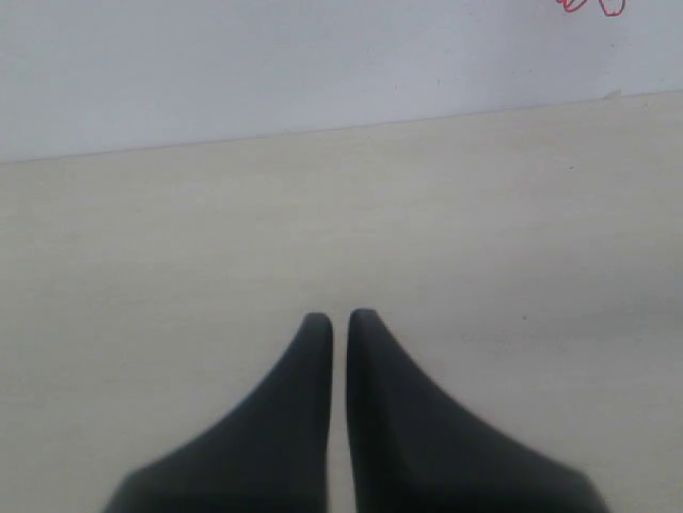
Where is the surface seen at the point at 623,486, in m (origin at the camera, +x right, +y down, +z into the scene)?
(0.144, 0.129, 0.269)

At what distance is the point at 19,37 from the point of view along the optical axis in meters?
0.59

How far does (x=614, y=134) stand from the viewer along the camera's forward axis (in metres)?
0.59

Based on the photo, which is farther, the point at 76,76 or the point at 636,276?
the point at 76,76

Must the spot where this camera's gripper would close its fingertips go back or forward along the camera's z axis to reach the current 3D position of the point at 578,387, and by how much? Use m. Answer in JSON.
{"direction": "forward", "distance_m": 0.202}

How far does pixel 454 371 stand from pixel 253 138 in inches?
17.23

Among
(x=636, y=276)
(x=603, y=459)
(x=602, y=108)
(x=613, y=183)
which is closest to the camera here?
(x=603, y=459)

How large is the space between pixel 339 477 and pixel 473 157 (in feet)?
1.27

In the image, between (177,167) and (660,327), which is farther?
(177,167)

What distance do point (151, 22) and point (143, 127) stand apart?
12.9 cm

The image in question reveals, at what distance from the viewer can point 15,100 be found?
2.083ft

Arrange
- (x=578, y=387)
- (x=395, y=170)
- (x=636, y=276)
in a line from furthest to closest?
(x=395, y=170) > (x=636, y=276) > (x=578, y=387)

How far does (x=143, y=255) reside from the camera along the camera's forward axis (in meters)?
0.49

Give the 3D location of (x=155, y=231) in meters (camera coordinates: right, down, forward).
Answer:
(-0.182, -0.001, 0.522)

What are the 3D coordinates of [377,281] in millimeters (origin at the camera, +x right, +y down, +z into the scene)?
(31, 39, 424)

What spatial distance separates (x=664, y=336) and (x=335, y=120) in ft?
1.46

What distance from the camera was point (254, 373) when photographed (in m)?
0.36

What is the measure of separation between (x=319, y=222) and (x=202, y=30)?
0.904 feet

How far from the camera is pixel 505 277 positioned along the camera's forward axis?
413mm

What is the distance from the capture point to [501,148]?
0.59 metres

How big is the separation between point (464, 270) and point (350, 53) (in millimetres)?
326

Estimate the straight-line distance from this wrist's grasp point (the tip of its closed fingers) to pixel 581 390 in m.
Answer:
0.26

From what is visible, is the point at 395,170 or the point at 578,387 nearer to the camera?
the point at 578,387

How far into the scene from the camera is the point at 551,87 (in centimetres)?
65.9

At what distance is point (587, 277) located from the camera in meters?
0.40

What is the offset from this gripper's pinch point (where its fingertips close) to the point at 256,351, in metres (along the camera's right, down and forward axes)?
(-0.061, 0.053, 0.256)

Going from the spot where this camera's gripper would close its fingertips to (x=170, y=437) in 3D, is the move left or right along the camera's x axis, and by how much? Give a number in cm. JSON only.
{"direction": "left", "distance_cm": 10.5}
